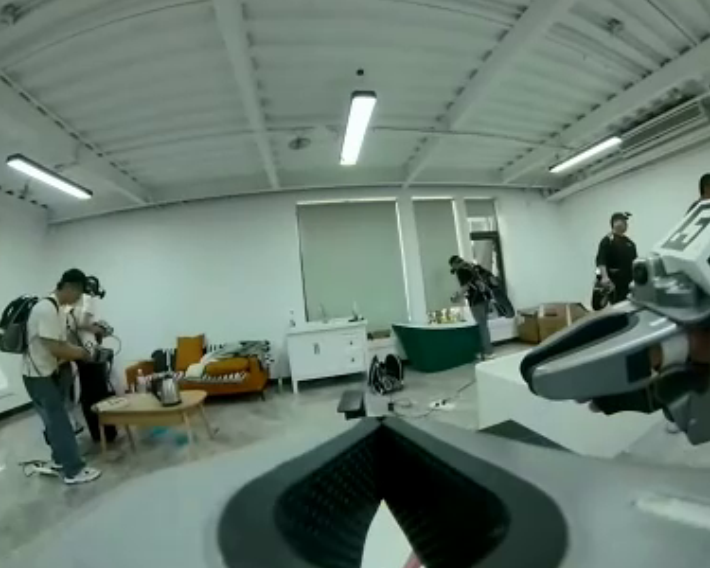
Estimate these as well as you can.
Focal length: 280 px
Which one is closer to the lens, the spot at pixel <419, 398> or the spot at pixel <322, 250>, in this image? spot at pixel <419, 398>
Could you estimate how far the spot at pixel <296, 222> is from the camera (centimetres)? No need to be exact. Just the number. 408
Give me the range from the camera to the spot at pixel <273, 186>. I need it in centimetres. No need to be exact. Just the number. 370
